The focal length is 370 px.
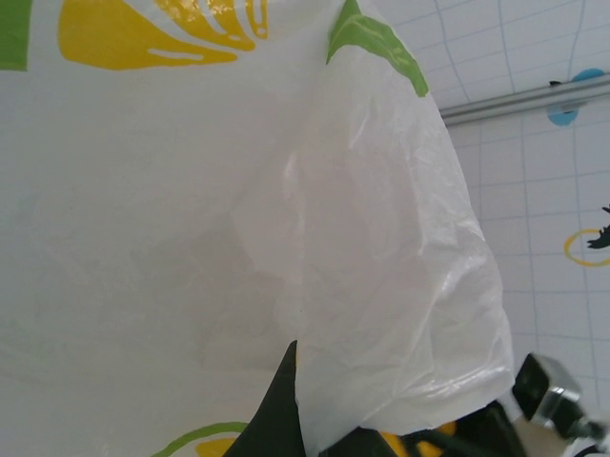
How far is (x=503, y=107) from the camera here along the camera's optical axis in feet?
2.41

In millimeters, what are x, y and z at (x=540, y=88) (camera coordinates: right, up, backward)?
(449, 269, -699)

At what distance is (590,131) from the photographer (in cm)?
67.4

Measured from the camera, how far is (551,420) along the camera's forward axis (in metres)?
0.26

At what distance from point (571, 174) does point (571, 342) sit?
0.30 m

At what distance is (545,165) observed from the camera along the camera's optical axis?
27.75 inches

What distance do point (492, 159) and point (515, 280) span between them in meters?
0.25

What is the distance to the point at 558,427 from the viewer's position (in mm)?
261

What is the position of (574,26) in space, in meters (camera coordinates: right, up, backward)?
(0.396, 0.299, -0.541)

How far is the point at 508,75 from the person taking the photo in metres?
0.67

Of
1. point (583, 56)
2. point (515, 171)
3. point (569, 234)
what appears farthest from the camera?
point (515, 171)

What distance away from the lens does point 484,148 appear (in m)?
0.77

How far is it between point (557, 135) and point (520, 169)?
8.6 cm

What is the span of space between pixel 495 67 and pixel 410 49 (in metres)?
0.16

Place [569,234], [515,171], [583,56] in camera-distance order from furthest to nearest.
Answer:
[515,171] > [569,234] > [583,56]

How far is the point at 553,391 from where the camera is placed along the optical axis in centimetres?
26.2

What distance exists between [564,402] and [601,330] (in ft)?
1.62

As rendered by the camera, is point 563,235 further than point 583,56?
Yes

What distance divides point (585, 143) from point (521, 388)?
1.925ft

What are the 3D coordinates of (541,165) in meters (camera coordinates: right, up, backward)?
(0.456, 0.125, -0.709)

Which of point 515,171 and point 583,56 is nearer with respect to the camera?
point 583,56

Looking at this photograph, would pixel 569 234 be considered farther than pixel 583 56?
Yes

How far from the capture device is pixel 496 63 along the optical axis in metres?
0.63
